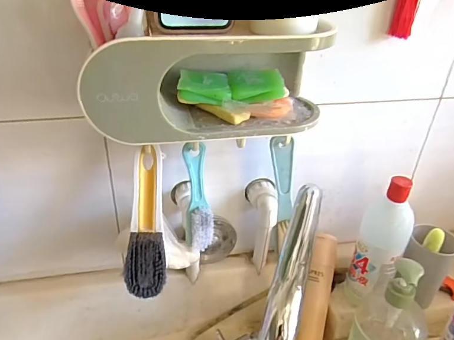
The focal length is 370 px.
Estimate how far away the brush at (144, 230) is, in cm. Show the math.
Edges: (144, 145), (144, 298)
True size across the view: about 17.9 cm
Apparent size = 298 - 145 = 153 px
Distance from the camera = focal length * true size / apparent size = 370 * 17.9 / 153 = 43.3 cm
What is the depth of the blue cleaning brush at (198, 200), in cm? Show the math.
Edges: (195, 142), (201, 251)
True size across the view: about 13.7 cm
Apparent size = sqrt((201 - 195)^2 + (251 - 142)^2) = 109 px
Distance from the camera = focal length * true size / apparent size = 370 * 13.7 / 109 = 46.5 cm
